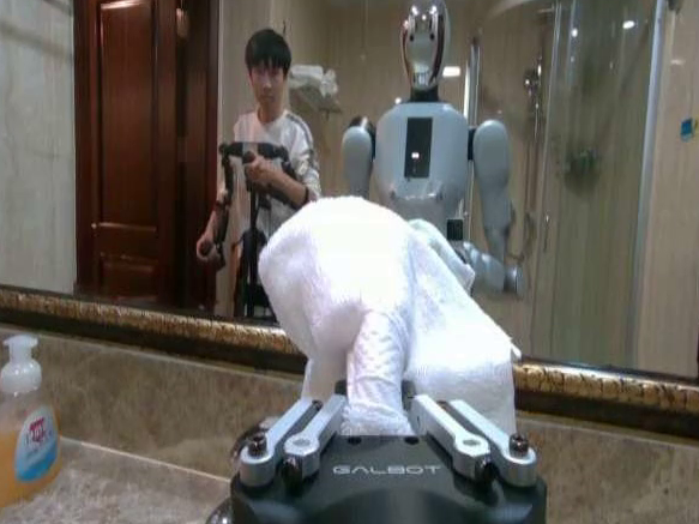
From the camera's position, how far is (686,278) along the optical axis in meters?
1.538

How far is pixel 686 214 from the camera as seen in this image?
5.101 ft

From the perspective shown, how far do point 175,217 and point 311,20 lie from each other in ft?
4.323

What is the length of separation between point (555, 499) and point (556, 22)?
2.179 metres

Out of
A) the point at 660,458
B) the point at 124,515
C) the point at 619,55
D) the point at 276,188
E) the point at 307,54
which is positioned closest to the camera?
the point at 660,458

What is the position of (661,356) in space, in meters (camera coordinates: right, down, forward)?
(1.292, 0.294, 1.586)

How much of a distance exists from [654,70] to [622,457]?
1.940 metres

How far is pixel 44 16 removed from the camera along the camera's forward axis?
1.257 metres

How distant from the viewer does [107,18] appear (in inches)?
85.29

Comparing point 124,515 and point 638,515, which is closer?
point 638,515

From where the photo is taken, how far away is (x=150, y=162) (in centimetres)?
214.2

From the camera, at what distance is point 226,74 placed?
2147mm

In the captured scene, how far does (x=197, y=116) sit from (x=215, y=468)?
1831 millimetres

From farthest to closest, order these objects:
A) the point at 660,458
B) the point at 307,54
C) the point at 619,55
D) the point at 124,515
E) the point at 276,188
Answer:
the point at 307,54 → the point at 619,55 → the point at 276,188 → the point at 124,515 → the point at 660,458

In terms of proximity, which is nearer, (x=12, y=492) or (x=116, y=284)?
(x=12, y=492)

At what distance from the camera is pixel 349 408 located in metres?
0.163

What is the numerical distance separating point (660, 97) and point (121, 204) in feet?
9.008

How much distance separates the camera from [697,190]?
149.6 centimetres

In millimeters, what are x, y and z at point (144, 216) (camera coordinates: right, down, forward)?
(-1133, -192, 2170)

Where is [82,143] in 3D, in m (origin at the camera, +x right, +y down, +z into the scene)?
(-0.911, -0.304, 1.337)

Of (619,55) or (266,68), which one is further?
(619,55)

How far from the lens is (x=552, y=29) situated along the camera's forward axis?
6.737 ft

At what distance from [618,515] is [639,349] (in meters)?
1.586
